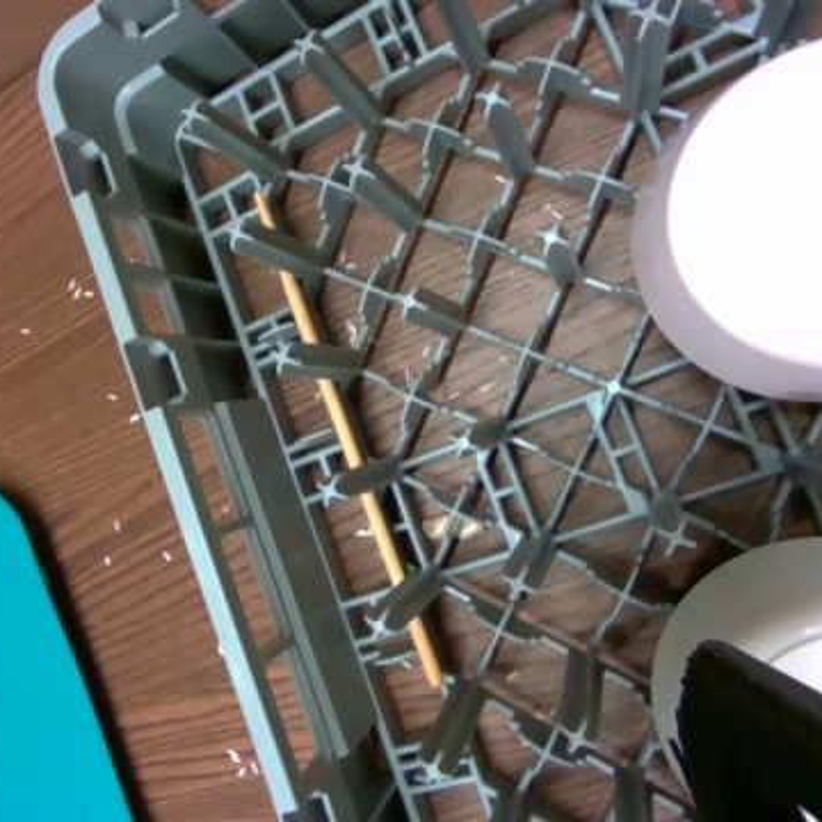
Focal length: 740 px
teleop check: sideways distance from claw to the wooden stick? Answer in a sentence. Answer: Compared with the fingertips, the wooden stick sits off to the side by 0.6 in left.
can u tell if the grey dish rack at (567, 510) is left or right of gripper
Answer in a sentence. Answer: Relative to my fingers, the grey dish rack is on my right.
How far forward along the approach axis does the wooden stick sit relative to the gripper's fingertips? Answer in a sentence. Answer: The wooden stick lies ahead of the gripper tips, along the gripper axis, by 10.3 in.
How far in front of the tool tip does the grey dish rack sit along the gripper's axis, ignoring sideways offset? Answer in a sentence. Answer: The gripper's remaining advance to be level with the grey dish rack is 8.0 in.
